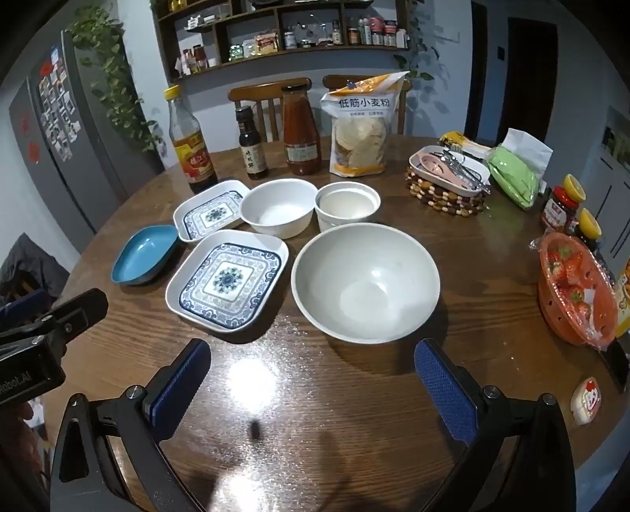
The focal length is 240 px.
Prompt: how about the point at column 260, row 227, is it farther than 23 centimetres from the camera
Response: yes

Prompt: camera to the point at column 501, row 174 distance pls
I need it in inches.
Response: Roughly 13.9 inches from the viewpoint.

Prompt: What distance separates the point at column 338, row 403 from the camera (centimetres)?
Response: 20.0 centimetres.

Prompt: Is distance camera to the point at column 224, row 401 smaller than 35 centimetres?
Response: yes

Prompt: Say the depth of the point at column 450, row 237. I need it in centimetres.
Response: Maybe 31.9 centimetres.

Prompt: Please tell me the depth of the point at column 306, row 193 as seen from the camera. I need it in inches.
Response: I'd estimate 13.9 inches.

